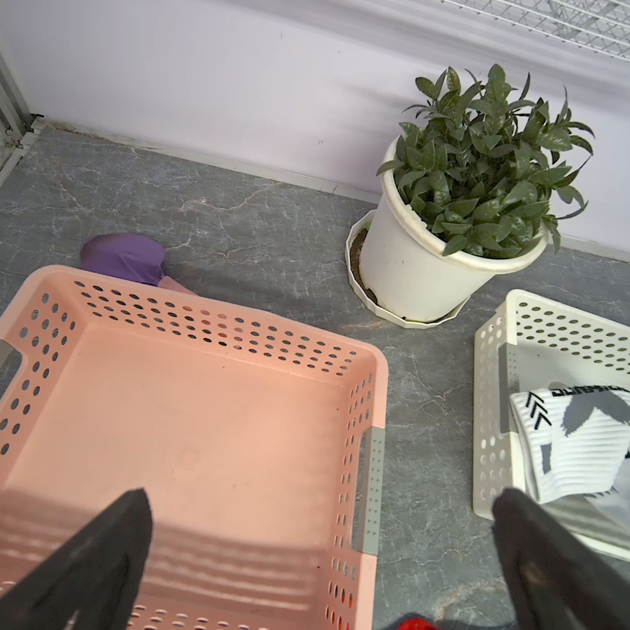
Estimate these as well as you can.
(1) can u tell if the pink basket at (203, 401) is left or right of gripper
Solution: left
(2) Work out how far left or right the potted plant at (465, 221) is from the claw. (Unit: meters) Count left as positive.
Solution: -0.13
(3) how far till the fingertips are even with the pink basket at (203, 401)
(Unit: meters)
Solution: 0.20
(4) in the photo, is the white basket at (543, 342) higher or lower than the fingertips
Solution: Higher
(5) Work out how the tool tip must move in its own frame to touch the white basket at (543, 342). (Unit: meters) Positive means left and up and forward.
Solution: (-0.28, -0.14, 0.31)
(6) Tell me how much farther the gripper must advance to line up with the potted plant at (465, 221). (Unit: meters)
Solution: 0.24
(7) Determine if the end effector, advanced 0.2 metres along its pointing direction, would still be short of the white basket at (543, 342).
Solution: Yes
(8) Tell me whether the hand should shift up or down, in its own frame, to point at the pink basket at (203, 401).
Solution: down
